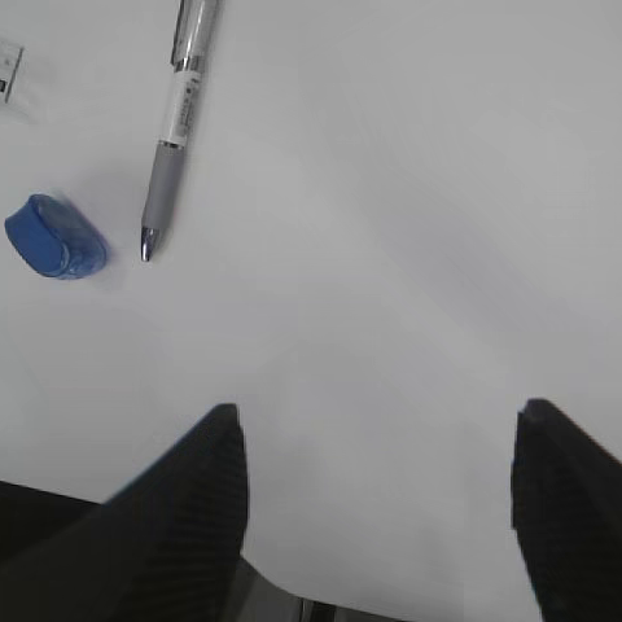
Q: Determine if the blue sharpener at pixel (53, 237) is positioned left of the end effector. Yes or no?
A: yes
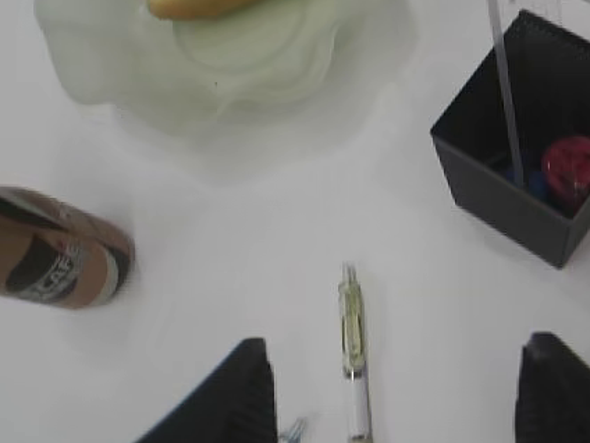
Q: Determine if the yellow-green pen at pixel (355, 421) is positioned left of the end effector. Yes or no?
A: yes
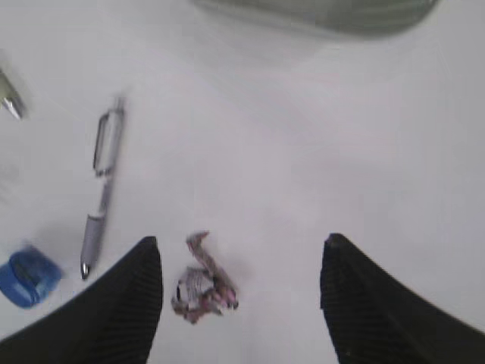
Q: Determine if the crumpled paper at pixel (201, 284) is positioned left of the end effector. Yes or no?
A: yes
